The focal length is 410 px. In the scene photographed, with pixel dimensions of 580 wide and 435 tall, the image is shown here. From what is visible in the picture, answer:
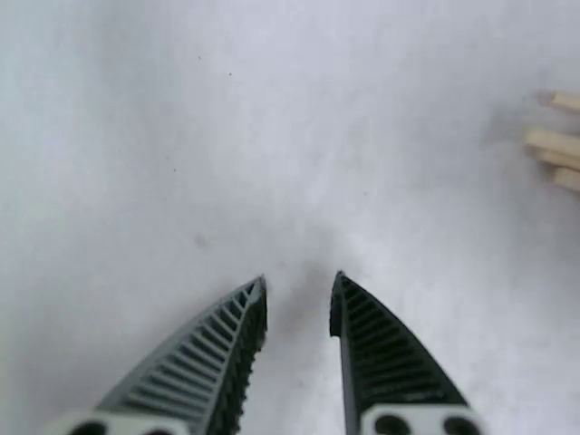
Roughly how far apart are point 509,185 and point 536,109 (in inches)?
1.05

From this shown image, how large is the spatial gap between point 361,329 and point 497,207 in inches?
2.79

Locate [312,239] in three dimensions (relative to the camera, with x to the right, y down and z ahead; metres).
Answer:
(0.009, 0.008, 0.153)

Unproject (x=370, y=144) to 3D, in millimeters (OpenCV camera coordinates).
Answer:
(29, -27, 149)

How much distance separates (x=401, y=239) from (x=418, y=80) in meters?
0.057

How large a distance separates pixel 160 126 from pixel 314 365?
0.369ft

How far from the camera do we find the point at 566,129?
0.439 feet

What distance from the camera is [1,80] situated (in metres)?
0.186

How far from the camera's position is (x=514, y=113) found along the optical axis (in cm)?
13.9

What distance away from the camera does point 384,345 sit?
0.320ft

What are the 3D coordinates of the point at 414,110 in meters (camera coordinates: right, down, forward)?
(0.044, -0.039, 0.146)

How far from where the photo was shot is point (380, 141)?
14.8cm

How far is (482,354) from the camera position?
5.47 inches

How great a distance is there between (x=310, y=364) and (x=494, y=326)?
65mm

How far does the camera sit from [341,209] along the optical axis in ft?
0.495

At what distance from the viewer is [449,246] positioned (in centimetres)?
14.2

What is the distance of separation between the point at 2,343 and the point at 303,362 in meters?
0.136

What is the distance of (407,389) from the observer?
0.088m
